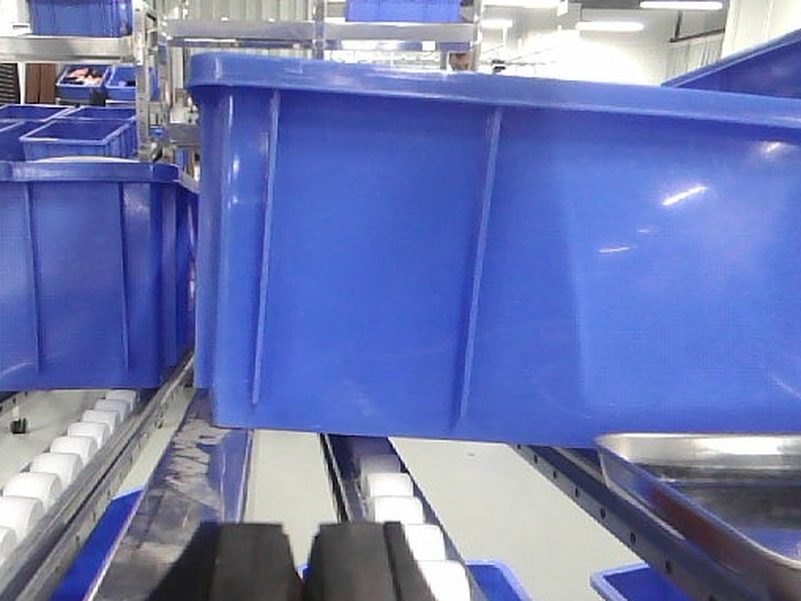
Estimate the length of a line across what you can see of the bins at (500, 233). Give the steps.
Actual span ~ 17.1 cm
Opposite edges: (490, 440), (508, 78)
Apparent span = sqrt((508 - 490)**2 + (440 - 78)**2) = 362 px
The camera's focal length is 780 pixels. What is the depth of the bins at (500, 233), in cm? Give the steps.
Distance from the camera = focal length * actual span / apparent span = 780 * 17.1 / 362 = 36.8 cm
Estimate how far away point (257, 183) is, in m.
0.352
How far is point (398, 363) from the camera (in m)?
0.378
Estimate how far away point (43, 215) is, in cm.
56.5
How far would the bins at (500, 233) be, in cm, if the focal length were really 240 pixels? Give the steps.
Distance from the camera = focal length * actual span / apparent span = 240 * 17.1 / 362 = 11.3 cm
